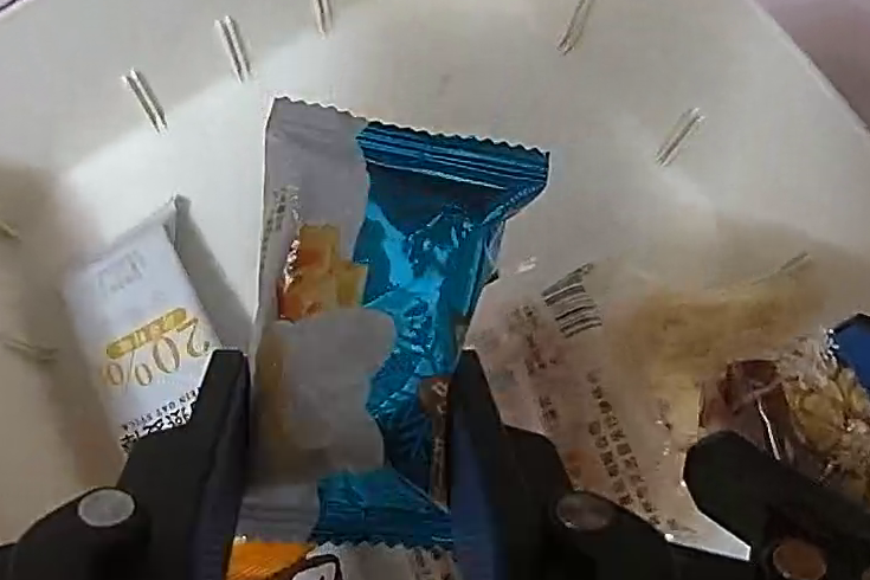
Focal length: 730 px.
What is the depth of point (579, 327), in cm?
18.5
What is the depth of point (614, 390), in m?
0.175
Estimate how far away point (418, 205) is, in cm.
12.1
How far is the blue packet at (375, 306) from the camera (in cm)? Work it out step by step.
Real size ≈ 7.1 cm
Endpoints: (328, 540), (411, 130)
Size in the image = √((411 − 328)² + (540 − 130)²) = 418 px
Depth = focal length × real size / size in the image = 730 × 7.1 / 418 = 12.4 cm
